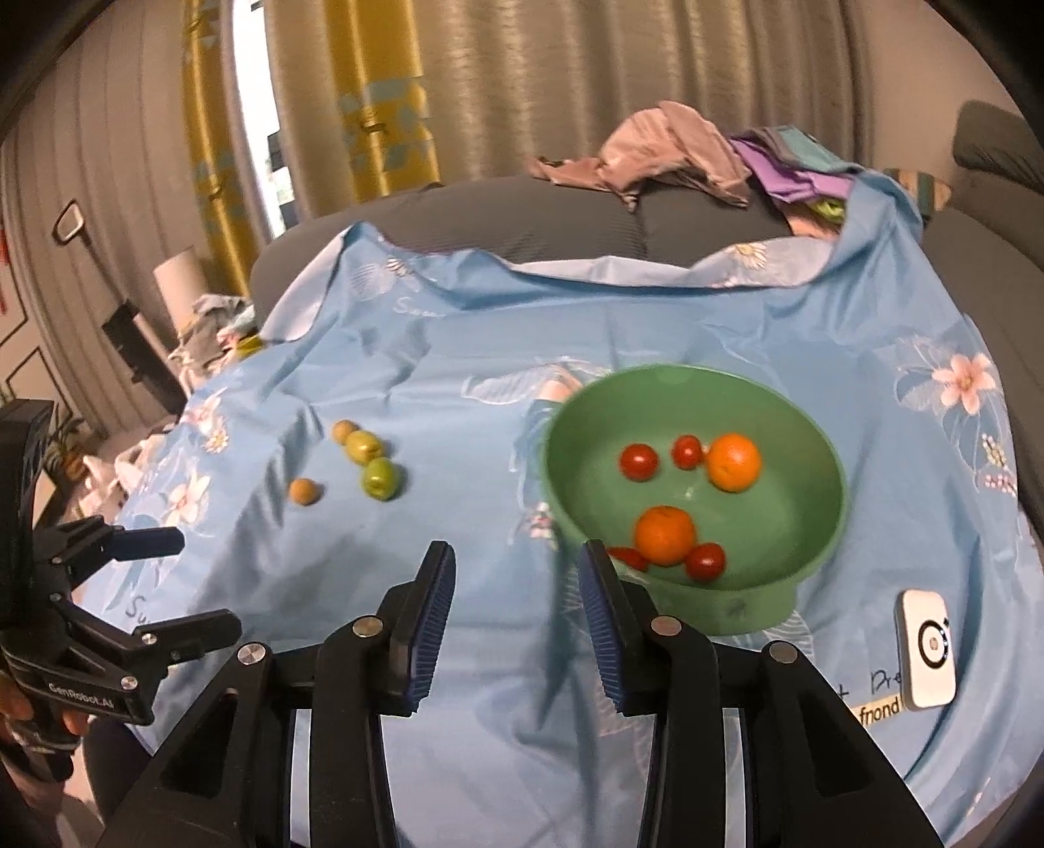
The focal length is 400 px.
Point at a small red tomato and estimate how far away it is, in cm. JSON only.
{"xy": [639, 460], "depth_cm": 30.3}
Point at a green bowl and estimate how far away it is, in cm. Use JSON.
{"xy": [781, 528], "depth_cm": 25.0}
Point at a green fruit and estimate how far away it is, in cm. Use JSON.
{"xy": [378, 475], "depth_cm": 32.4}
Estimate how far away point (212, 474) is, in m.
0.38
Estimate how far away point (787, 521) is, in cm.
25.0
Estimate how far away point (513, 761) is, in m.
0.17
